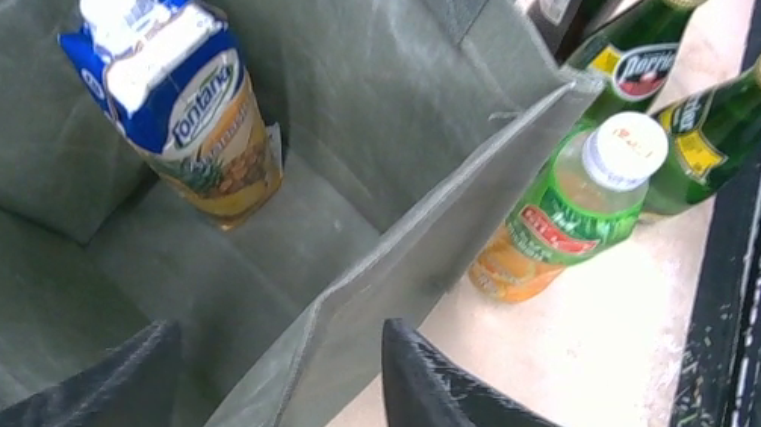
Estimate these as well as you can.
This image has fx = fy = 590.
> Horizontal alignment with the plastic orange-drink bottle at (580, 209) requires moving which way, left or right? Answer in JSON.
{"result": "right"}
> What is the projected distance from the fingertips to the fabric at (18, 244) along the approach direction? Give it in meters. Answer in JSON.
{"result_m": 0.154}
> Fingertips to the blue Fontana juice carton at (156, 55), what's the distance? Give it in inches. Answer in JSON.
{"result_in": 6.8}
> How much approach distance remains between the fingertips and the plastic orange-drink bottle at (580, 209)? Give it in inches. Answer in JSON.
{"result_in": 4.5}
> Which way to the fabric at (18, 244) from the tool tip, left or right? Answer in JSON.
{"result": "left"}
